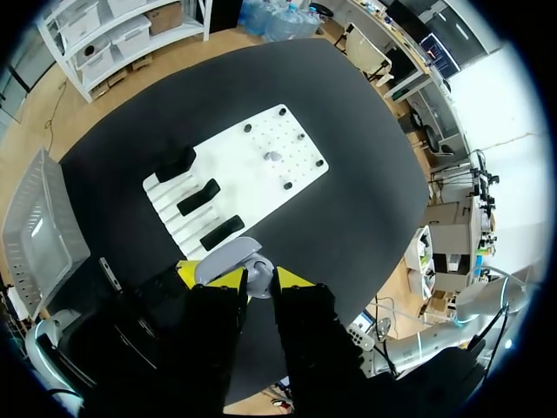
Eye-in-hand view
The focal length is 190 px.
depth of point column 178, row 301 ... 9.6 in
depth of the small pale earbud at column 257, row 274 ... 4.2 in
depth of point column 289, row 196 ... 12.1 in
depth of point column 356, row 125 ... 15.1 in
